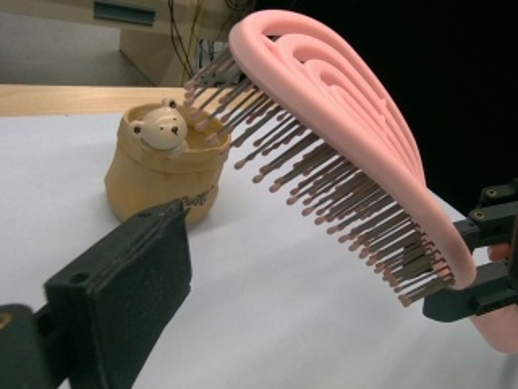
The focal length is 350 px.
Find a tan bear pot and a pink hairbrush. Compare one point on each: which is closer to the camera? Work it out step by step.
Tan bear pot: at (151, 179), depth ~ 24.1 cm
Pink hairbrush: at (311, 94), depth ~ 7.8 cm
Compare the depths: 7.8 < 24.1
Answer: pink hairbrush
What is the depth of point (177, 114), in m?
0.22
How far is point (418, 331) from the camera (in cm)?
30.0
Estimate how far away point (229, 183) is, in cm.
35.7
